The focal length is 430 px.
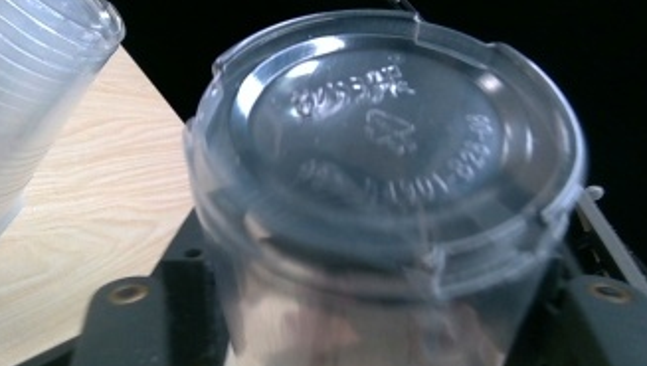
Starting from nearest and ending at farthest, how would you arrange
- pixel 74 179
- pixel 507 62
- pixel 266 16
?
pixel 507 62 → pixel 74 179 → pixel 266 16

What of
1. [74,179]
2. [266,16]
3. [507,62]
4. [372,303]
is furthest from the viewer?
[266,16]

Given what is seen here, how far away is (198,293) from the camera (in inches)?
3.05

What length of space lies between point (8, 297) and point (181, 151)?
307 mm

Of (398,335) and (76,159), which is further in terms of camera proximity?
(76,159)

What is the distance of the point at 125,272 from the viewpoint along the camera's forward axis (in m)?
0.328

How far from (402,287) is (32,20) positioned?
0.440 ft

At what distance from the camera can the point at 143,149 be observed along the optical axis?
18.35 inches

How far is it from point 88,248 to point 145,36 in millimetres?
1046

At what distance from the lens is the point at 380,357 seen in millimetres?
68

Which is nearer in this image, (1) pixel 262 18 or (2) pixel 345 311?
(2) pixel 345 311

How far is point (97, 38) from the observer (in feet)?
0.469

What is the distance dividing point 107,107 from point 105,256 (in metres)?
0.213

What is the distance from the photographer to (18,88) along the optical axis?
0.132 m

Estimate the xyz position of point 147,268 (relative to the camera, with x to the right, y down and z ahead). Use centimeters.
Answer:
(-14.7, 7.1, 35.0)

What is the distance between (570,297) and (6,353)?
0.270 meters

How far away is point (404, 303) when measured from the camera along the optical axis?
2.47 inches

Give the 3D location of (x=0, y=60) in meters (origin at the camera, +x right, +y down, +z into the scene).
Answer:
(-0.098, -0.037, 0.126)

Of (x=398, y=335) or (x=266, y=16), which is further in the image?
(x=266, y=16)

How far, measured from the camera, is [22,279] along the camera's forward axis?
256 millimetres

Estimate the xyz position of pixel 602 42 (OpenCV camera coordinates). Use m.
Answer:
(0.483, -0.244, 0.771)

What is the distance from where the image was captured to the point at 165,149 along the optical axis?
503mm
